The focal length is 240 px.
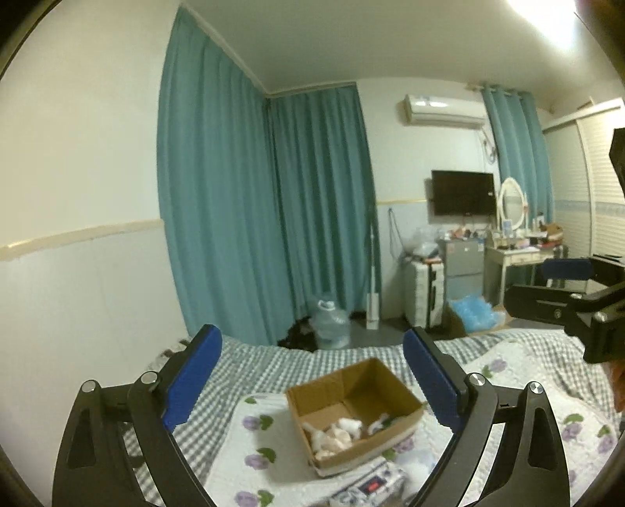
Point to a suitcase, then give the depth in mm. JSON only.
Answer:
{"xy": [424, 293], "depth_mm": 1786}

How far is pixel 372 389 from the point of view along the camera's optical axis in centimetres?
51.0

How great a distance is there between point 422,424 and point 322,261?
201.6cm

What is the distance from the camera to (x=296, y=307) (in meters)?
2.413

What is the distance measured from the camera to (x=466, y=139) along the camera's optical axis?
181.4 centimetres

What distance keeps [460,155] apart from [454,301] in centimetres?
141.9

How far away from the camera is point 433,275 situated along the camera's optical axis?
1.746m

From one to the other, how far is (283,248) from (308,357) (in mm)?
1689

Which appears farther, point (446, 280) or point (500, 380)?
point (446, 280)

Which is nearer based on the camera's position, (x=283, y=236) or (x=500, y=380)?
(x=500, y=380)

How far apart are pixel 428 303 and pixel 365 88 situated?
2.151 metres

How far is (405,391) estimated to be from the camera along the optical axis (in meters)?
0.392

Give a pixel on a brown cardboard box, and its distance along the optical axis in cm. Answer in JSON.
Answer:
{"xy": [327, 395], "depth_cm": 47.4}

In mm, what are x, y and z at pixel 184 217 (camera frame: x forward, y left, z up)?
(941, 548, 197)

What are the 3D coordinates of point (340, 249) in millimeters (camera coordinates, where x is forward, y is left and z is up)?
(2283, -281, 127)

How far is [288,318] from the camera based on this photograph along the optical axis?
2215 millimetres

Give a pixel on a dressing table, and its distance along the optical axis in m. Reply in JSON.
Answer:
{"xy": [516, 254], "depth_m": 1.542}

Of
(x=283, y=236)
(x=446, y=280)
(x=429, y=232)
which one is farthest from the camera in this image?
(x=283, y=236)

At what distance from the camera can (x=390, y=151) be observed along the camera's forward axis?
202.2 cm

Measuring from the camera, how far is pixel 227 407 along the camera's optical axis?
478 millimetres
